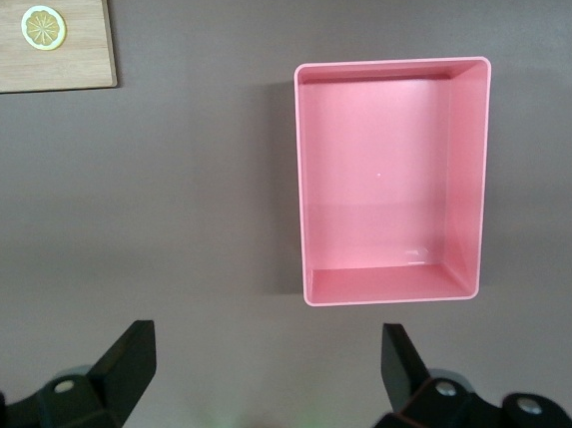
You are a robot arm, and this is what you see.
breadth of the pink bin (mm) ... 258
